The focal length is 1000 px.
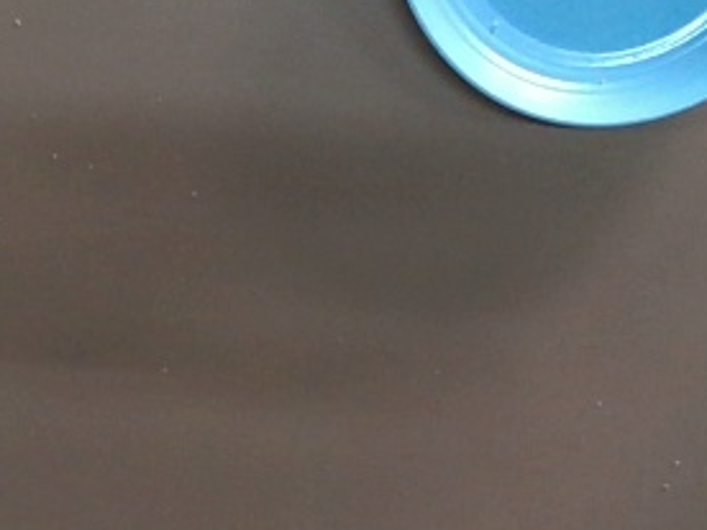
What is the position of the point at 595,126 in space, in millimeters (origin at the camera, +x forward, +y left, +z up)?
(499, -114, 64)

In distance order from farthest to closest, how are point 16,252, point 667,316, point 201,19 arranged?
point 667,316 > point 16,252 > point 201,19

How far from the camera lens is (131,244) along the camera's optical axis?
0.50m

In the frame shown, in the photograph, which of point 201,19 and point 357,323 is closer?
point 201,19

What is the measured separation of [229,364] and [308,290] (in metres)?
0.06

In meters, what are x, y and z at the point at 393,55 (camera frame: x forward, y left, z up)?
(0.483, -0.017, 0.097)

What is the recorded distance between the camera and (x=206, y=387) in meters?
0.54

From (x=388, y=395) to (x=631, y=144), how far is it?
17.6 cm

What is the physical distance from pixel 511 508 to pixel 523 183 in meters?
0.19

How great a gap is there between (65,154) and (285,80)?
0.11 metres

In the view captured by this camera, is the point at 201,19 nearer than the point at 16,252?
Yes

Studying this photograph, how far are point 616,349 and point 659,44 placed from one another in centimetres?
15.8

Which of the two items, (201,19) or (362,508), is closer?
(201,19)

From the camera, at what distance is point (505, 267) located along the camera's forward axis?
52.3 centimetres

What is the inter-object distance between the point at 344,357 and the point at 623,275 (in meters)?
0.15

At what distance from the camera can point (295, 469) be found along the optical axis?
0.56 m

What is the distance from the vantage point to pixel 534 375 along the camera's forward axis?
1.788ft

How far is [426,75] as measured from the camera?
19.18 inches

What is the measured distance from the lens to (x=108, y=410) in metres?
0.54

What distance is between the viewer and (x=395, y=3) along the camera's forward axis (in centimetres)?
47.5

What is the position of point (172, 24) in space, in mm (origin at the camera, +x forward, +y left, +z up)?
(470, 85, 111)

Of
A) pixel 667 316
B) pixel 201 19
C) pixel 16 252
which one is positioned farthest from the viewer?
pixel 667 316

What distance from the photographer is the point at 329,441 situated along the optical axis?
1.809 ft
